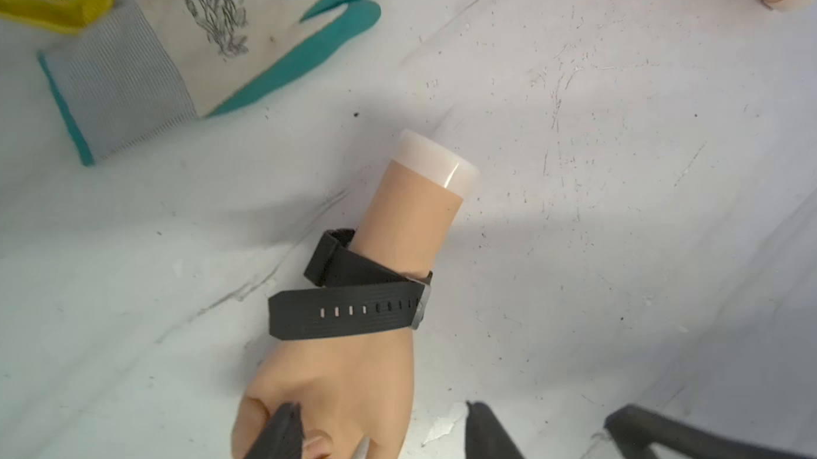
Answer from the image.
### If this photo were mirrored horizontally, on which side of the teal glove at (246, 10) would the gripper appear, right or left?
left

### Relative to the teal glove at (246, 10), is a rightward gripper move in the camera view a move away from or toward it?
away from

